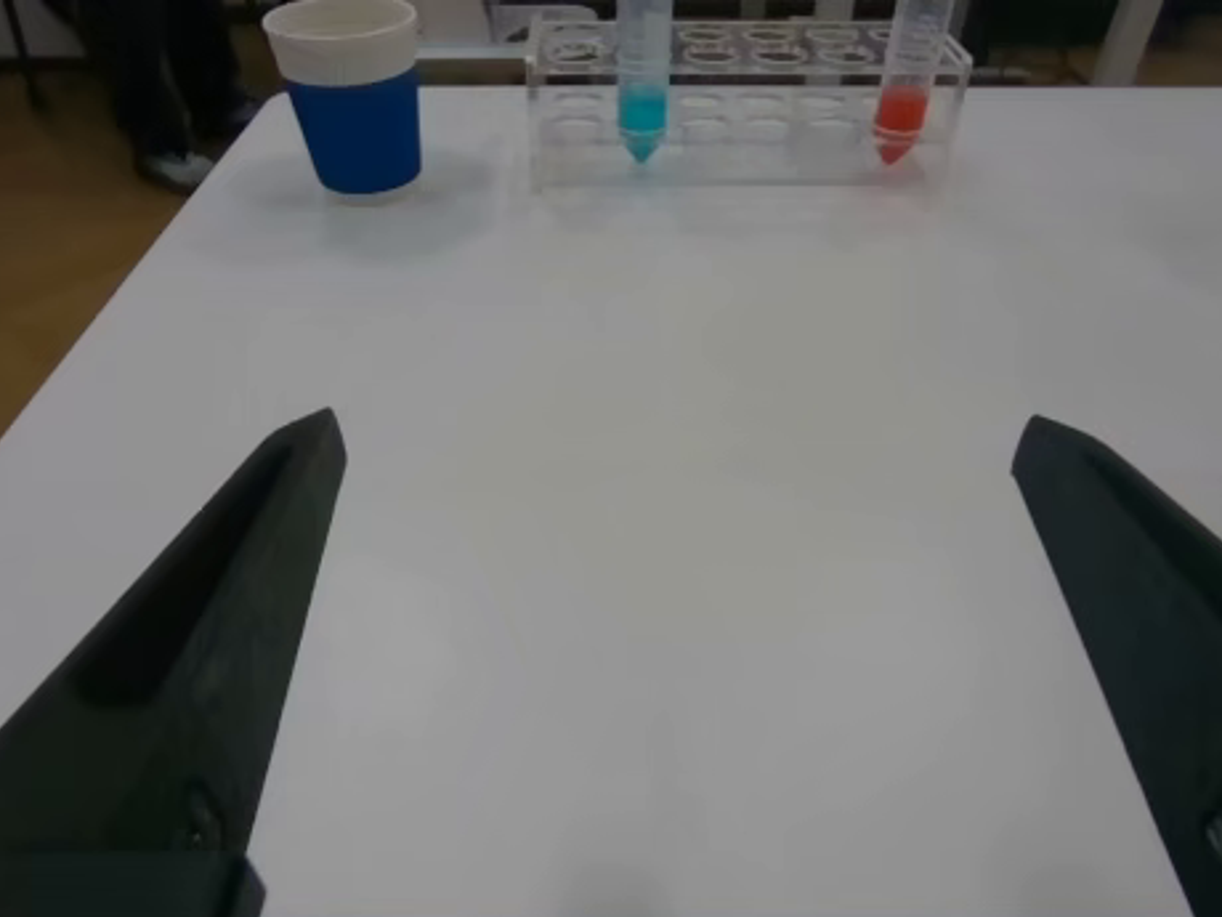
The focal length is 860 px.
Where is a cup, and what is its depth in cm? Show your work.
Pixel: (346, 41)
Endpoints: (293, 102), (415, 98)
Span in the image = √((415 − 293)² + (102 − 98)²) = 122 px
Physical span ≈ 6.2 cm
Depth = focal length × physical span / span in the image = 860 × 6.2 / 122 = 43.7 cm
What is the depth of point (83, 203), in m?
2.064
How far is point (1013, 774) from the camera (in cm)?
23.8
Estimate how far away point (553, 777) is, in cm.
23.7
